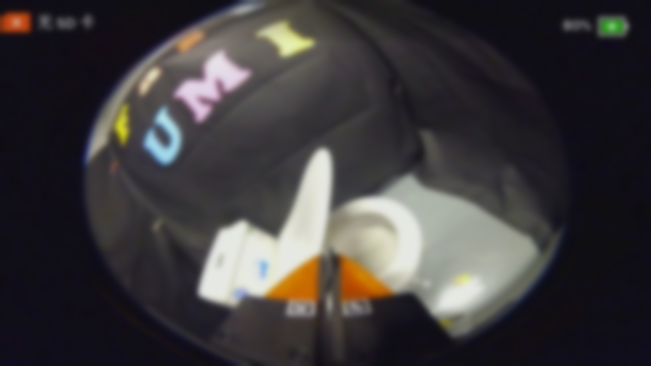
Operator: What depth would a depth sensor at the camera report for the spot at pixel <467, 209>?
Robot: About 55.6 cm.
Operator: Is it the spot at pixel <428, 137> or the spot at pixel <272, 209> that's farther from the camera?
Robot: The spot at pixel <272, 209>.
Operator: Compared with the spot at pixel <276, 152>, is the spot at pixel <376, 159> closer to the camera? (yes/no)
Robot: No.
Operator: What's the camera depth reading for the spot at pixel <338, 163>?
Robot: About 93.3 cm.
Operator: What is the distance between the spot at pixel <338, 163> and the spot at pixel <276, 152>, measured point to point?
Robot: About 34.8 cm.
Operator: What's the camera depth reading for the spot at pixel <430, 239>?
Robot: About 60.3 cm.
